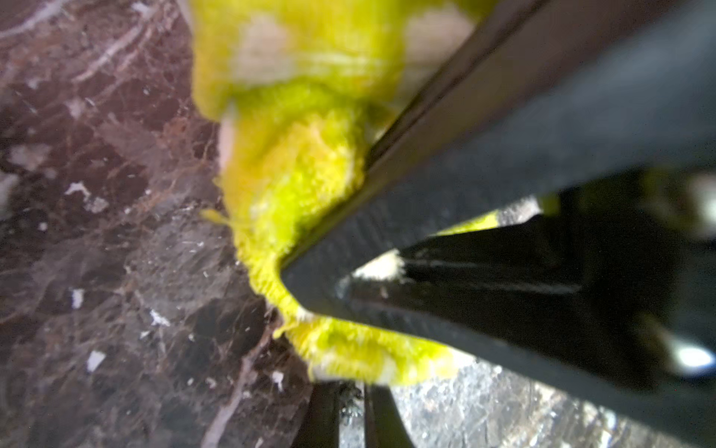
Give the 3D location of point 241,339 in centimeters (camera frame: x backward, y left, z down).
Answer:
(-9.3, 4.1, 4.2)

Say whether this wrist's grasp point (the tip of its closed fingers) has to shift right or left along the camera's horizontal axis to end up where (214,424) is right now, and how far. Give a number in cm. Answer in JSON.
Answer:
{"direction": "left", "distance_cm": 4.9}

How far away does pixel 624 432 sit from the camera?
0.410 ft

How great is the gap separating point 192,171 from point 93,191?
0.103 ft

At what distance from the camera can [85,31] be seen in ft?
0.28

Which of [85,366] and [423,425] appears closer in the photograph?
[85,366]

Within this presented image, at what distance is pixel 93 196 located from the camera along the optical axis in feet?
0.28

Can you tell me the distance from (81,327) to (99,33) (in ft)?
0.31

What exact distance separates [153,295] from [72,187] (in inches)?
1.69

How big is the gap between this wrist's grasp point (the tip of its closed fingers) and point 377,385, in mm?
28

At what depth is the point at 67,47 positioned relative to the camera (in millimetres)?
85

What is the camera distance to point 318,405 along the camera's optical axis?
67 millimetres

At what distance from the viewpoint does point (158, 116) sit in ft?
0.29

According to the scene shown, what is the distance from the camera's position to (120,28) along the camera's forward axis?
8.8 centimetres

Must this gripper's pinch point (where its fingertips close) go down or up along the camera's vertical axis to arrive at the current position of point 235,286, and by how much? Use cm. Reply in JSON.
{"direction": "up", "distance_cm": 2.7}

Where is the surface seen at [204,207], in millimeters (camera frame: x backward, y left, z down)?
(-91, 53, -3)

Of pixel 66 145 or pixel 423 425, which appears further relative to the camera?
pixel 423 425

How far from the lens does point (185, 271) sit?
0.294 ft

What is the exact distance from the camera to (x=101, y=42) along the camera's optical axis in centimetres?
8.7

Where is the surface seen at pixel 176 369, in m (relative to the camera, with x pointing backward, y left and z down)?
(-0.088, 0.062, 0.050)

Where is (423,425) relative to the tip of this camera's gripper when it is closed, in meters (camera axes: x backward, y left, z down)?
(-0.010, -0.030, 0.031)

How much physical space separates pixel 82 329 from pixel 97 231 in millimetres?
31

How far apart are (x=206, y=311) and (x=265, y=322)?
0.02 metres
